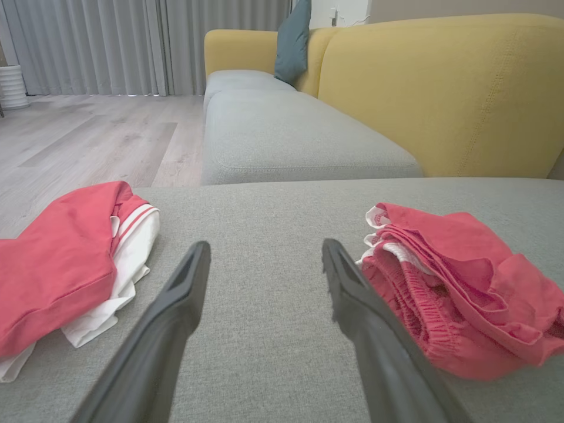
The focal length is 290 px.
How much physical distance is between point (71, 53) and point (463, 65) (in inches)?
151.75

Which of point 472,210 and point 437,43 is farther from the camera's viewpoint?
point 437,43

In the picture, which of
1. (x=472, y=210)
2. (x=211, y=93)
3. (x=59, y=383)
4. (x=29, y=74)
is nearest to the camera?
(x=59, y=383)

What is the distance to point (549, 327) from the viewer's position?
0.20 m

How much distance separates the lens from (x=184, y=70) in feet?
11.07

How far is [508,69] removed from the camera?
62.2cm

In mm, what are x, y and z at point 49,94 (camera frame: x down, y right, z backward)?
(-1355, -2679, -3129)

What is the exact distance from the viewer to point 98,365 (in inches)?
7.77

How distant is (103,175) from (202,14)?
270.8 cm

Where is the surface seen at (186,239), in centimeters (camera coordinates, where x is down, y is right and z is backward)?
(3.3, -11.1, -32.7)

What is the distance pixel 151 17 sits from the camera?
3031 mm

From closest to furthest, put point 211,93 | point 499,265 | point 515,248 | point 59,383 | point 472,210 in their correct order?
point 59,383
point 499,265
point 515,248
point 472,210
point 211,93

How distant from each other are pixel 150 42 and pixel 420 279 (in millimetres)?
3840

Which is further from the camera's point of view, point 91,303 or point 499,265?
point 499,265

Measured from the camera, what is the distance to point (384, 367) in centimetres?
6.2

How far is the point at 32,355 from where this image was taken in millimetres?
199

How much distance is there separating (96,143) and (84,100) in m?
1.64

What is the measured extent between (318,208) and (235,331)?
225mm

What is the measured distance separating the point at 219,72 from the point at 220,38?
0.43 metres

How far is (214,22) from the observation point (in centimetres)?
323.3

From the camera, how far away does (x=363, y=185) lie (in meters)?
0.51

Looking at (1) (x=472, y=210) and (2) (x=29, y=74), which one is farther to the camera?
(2) (x=29, y=74)

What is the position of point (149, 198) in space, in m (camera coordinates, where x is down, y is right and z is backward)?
(-0.020, -0.204, -0.431)
